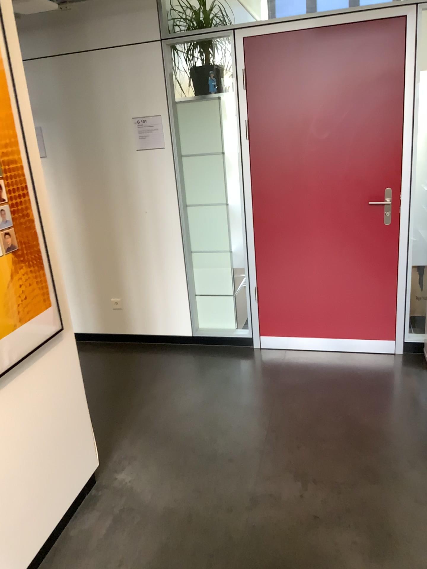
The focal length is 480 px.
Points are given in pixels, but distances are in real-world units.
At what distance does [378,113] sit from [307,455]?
6.61 ft

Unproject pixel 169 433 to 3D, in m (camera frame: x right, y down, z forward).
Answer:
(-0.24, 0.86, 2.63)

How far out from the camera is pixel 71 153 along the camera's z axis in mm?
3449

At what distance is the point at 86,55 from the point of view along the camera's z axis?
3203 millimetres

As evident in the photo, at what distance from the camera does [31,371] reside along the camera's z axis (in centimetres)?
180

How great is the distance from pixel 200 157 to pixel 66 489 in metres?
2.25

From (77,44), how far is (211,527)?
119 inches

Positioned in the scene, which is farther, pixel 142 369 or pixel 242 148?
pixel 142 369

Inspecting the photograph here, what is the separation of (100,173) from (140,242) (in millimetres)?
573

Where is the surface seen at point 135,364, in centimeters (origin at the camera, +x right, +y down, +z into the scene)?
(-56, 63, 346)

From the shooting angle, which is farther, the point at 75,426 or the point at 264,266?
the point at 264,266

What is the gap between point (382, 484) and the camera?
2.14 m

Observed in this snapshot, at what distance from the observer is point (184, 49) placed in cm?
337

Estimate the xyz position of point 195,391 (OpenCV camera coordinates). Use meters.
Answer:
(-0.11, 0.72, 3.04)

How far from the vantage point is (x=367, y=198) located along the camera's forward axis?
3041 millimetres

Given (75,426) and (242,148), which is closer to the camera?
(75,426)

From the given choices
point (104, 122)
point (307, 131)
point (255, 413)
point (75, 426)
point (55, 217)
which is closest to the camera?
point (75, 426)

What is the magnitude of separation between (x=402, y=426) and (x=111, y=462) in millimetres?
1534

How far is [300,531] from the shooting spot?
194 centimetres

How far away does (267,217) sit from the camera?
324cm

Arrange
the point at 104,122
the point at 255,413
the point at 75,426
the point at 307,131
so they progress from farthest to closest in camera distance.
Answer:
the point at 104,122 > the point at 307,131 > the point at 255,413 > the point at 75,426

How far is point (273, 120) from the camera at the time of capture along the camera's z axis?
9.94ft

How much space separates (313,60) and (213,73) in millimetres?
805
